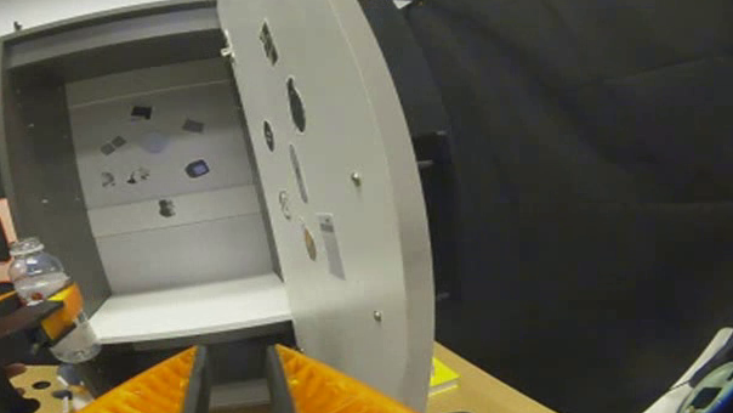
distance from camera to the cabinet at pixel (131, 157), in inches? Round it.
28 in.

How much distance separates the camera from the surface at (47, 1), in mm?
1120 mm.

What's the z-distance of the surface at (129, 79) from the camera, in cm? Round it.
70 cm.

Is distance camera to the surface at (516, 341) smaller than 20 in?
No.

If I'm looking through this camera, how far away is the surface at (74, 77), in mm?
584 mm.

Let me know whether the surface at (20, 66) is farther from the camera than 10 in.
Yes.

